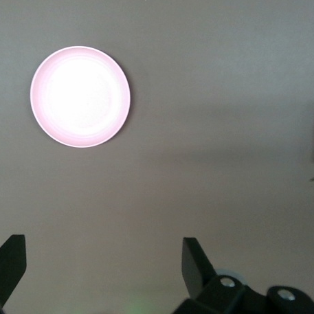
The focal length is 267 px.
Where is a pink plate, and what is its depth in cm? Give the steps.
Location: (80, 96)
Edges: (29, 96), (130, 96)
Apparent size = 130 - 29 = 101 px
Physical size ≈ 20.1 cm
Distance from the camera = focal length * physical size / apparent size = 267 * 20.1 / 101 = 53.1 cm
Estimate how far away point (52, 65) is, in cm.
52.6
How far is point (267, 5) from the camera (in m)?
0.507
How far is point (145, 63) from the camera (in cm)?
53.4
